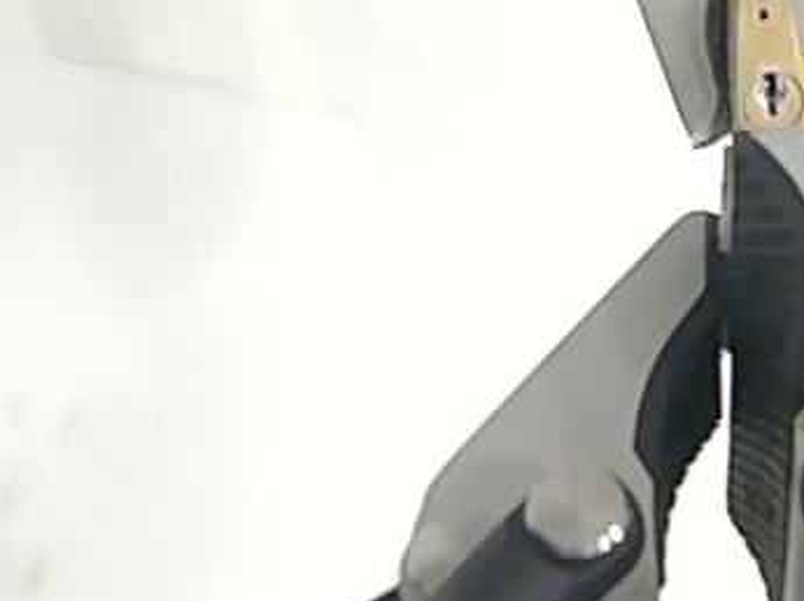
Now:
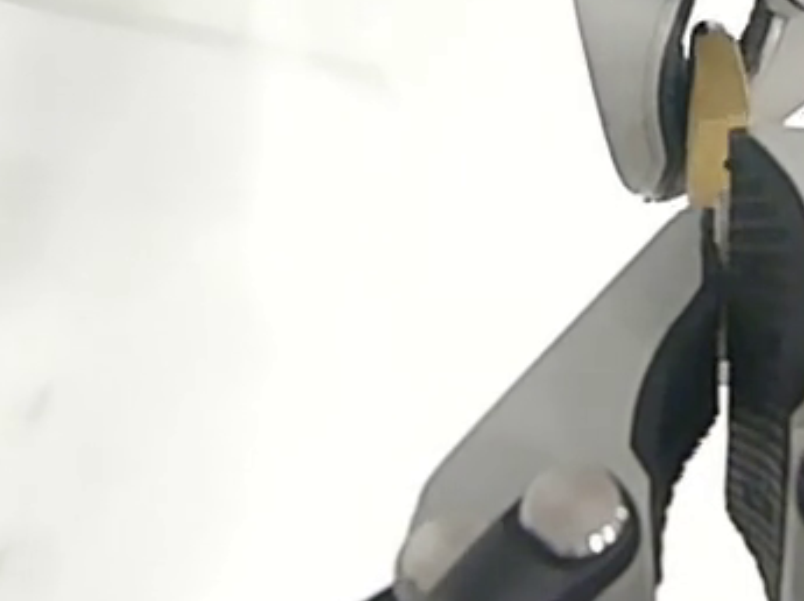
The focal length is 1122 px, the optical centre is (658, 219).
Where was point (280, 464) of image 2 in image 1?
[294, 476]
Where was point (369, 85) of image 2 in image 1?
[348, 121]
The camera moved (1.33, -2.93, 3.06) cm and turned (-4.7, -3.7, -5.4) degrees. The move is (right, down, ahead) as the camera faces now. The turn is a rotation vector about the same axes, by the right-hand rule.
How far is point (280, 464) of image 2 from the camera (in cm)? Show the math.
In image 1: (294, 476)
Lens distortion: small
With the camera's turn undone = (294, 476) rotated by (4.7, 3.7, 5.4) degrees = (359, 346)
Shift in y = 346 - 464 = -118 px
Pixels from centre = 346 - 219 = 127 px
Depth = (focal length × move down - pixels from centre × move ahead) / shift = (1122 × (-2.93) - 127 × 3.06) / (-118) = (-3287.46 - 388.62) / (-118) = -3676.08 / (-118) = 31.2 cm
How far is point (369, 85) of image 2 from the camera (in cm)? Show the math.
In image 1: (348, 121)
Lens distortion: small
With the camera's turn undone = (348, 121) rotated by (4.7, 3.7, 5.4) degrees = (436, 4)
Shift in y = 4 - 85 = -81 px
Pixels from centre = 4 - 219 = -215 px
Depth = (focal length × move down - pixels from centre × move ahead) / shift = (1122 × (-2.93) - (-215) × 3.06) / (-81) = (-3287.46 - (-657.9)) / (-81) = -2629.56 / (-81) = 32.5 cm
